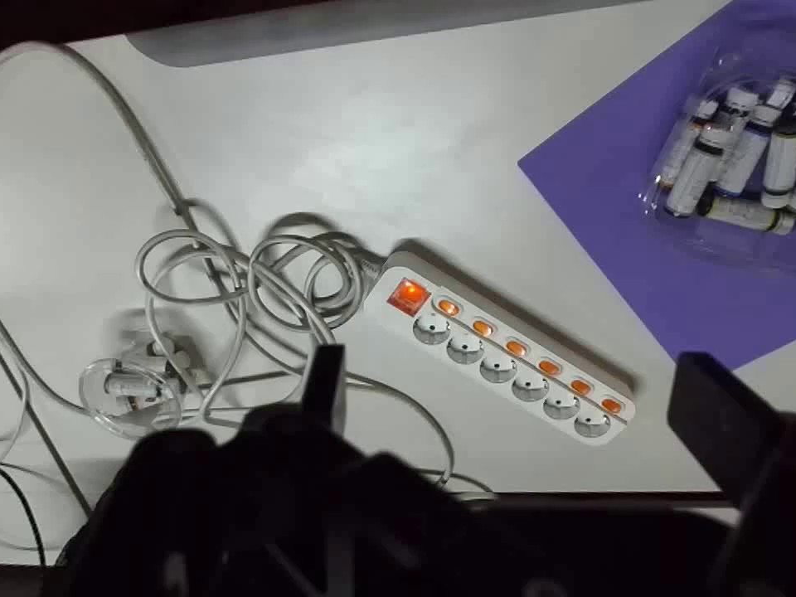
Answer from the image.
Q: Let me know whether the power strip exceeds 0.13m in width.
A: no
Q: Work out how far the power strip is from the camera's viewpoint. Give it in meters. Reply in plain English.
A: The distance from the camera to the power strip is 0.632m.
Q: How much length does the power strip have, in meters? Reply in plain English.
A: The span of the power strip along its longest direction is 0.315m.
